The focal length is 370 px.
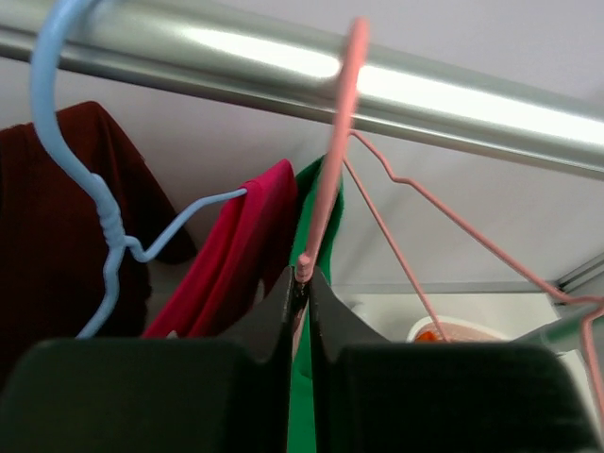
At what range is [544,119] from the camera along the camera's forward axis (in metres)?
0.092

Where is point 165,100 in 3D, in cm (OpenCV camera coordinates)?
(-12.6, -11.7, 33.2)

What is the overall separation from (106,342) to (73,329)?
369 mm

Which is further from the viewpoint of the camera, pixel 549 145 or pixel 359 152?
pixel 359 152

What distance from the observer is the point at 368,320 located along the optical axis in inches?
25.93

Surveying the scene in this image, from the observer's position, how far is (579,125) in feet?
0.310

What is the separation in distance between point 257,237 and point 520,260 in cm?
64.7

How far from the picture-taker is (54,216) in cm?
27.2

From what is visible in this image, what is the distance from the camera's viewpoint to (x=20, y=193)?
23.5 cm

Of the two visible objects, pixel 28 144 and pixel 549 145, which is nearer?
pixel 549 145

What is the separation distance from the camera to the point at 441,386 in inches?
1.25

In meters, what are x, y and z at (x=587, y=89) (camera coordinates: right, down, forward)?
(0.300, -0.149, 0.388)

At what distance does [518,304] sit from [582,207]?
266 millimetres

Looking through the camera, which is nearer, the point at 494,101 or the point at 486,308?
the point at 494,101

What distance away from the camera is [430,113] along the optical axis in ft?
0.292

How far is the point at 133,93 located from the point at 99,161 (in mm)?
66

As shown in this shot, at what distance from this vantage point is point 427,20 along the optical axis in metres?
0.303
